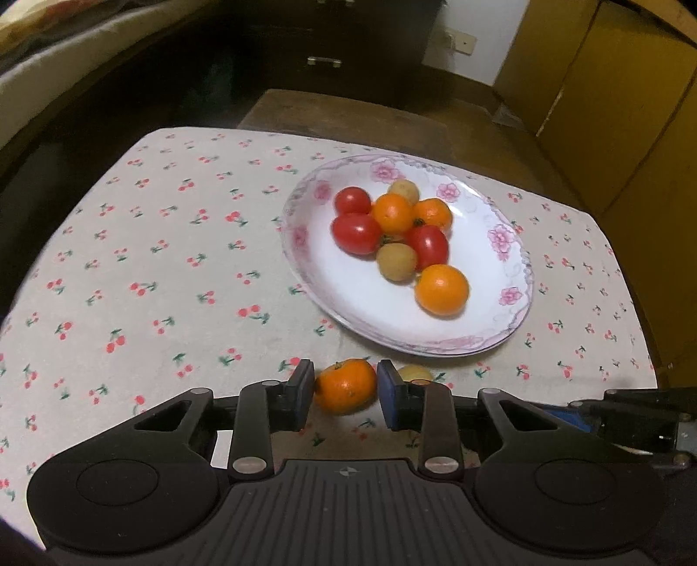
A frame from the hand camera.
**Which is more close to camera, the point at (x=159, y=398) or the point at (x=518, y=64)?**
The point at (x=159, y=398).

**What's the distance from my viewpoint to the point at (x=258, y=277)?**
22cm.

**Depth check: which is nearer the camera, the point at (x=319, y=388) or the point at (x=338, y=351)?**
The point at (x=319, y=388).

**At what distance from the camera does the point at (x=222, y=476) appear?**
6cm.

**What's the distance from my viewpoint to the point at (x=316, y=48)?**
73cm.

**What is the true 3D distance from the point at (x=518, y=64) to the point at (x=159, y=398)?**
145cm.

